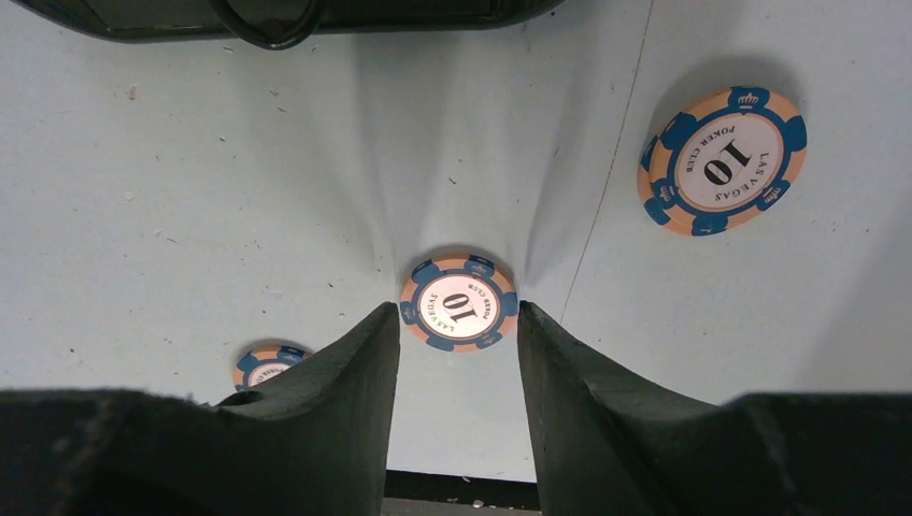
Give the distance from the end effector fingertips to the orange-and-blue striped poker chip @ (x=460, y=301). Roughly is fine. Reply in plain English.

I'd put it at 7 mm.

